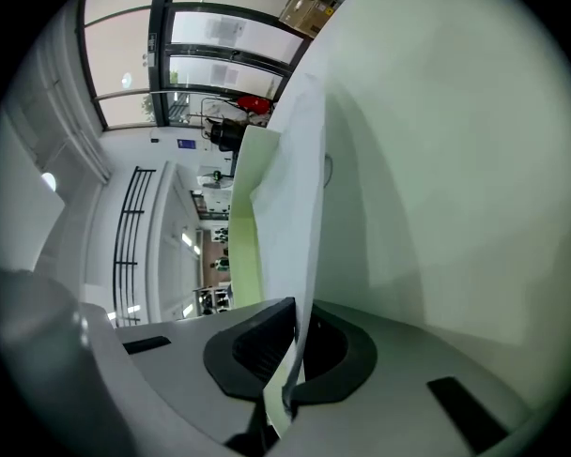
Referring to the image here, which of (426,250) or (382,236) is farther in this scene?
(382,236)

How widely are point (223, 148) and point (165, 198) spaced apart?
2.207 m

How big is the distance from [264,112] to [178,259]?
4.637m

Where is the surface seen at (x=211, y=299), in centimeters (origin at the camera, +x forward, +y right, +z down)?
(279.3, -165.6, 157.6)

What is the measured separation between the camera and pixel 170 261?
3.298 meters

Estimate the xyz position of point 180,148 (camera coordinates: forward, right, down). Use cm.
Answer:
(279.0, -256.6, -193.0)

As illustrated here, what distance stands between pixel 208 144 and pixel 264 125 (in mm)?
1498

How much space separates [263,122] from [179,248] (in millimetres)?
4343

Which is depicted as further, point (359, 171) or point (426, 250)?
point (359, 171)

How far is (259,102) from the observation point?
6.737 feet

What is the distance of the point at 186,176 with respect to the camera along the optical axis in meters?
3.755

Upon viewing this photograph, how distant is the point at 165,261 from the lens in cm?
297.1

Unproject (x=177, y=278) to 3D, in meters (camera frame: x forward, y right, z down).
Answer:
(3.619, -3.290, 1.482)

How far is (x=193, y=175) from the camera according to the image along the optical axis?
12.459 feet

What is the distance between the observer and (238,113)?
86.42 inches

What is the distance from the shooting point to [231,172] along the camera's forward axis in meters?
3.752

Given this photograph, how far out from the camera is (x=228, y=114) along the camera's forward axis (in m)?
2.180

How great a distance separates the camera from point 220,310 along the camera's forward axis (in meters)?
2.965

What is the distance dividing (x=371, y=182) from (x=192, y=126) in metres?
3.975

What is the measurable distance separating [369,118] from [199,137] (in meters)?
3.821
